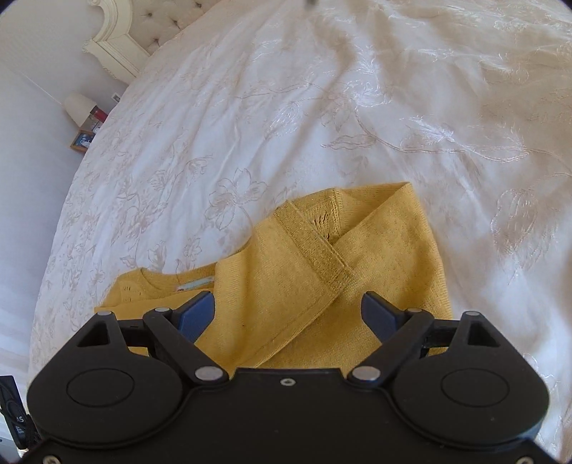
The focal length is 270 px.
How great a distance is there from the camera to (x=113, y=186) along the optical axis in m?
0.48

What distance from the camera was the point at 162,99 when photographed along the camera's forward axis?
558mm

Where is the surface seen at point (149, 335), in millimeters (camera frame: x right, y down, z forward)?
(-49, 34, 80)

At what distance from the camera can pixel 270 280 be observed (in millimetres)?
190

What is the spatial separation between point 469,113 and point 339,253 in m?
0.15

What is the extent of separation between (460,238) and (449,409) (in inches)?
5.05

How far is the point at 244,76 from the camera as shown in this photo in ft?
1.19

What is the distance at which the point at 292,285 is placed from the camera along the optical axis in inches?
7.07

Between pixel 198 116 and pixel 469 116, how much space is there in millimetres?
379

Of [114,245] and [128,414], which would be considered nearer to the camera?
[128,414]

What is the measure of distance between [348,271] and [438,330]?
8.4 cm

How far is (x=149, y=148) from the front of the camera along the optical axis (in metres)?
0.45

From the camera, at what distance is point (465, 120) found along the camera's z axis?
0.16 m

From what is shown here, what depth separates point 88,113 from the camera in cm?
118.4

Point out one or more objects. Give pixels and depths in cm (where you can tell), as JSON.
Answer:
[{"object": "crossed sleeve cuff", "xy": [317, 253], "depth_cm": 17.8}, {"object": "cream tufted headboard", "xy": [142, 25]}, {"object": "sweater", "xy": [375, 271], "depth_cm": 15.4}, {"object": "lamp", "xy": [80, 108], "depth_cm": 114.2}]

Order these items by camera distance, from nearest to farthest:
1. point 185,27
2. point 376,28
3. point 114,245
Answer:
point 376,28 < point 114,245 < point 185,27

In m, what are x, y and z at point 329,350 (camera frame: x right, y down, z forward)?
(0.024, 0.068, 0.151)

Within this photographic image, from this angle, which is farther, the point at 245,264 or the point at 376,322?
the point at 245,264
